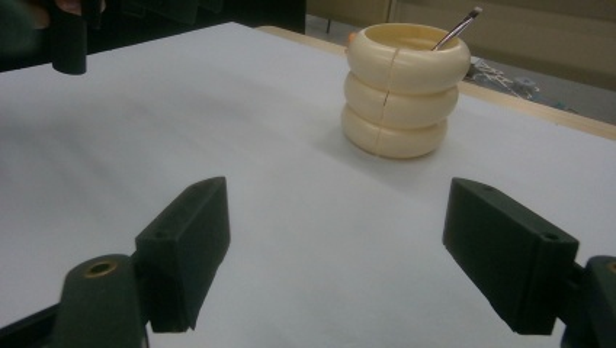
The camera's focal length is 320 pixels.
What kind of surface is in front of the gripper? A flat white tabletop
Wider than 140 millimetres? I mean the cup at (406, 90). (yes/no) No
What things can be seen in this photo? Gripper jaws, a ringed container, a thin stick-like utensil, a table
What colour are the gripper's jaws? The gripper's jaws are black.
